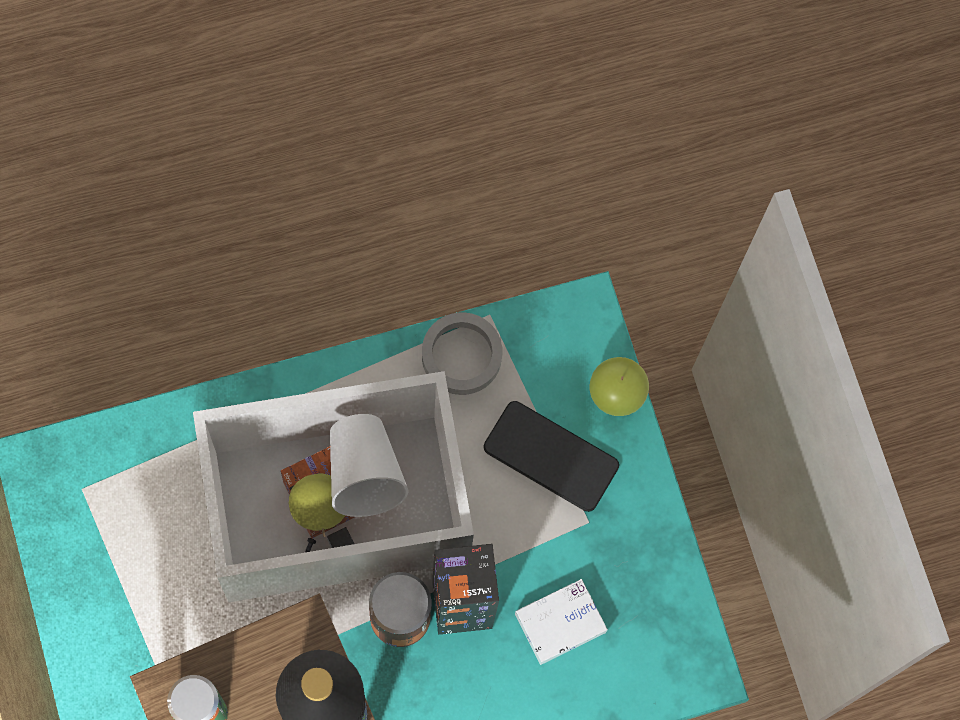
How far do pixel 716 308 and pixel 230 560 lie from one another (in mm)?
1192

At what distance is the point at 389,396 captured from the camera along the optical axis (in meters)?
2.62

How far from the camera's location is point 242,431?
2.65 metres

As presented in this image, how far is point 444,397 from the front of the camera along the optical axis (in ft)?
8.50

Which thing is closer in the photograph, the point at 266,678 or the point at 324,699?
the point at 324,699

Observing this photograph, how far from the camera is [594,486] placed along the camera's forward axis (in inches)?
107.61

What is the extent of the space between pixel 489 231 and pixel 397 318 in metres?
0.21

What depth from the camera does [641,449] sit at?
9.049 feet

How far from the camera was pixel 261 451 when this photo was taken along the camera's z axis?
2.74m

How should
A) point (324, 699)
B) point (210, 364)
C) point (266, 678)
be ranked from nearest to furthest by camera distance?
point (324, 699)
point (266, 678)
point (210, 364)

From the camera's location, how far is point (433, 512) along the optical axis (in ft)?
8.93

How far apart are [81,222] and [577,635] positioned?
51.75 inches

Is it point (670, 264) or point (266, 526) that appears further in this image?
point (670, 264)

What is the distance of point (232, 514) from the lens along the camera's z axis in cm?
271.4

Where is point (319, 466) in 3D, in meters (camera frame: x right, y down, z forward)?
(-0.195, 0.129, 2.664)

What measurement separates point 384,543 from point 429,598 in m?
0.10

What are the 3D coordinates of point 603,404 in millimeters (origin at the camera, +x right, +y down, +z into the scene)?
(153, 55, 2723)
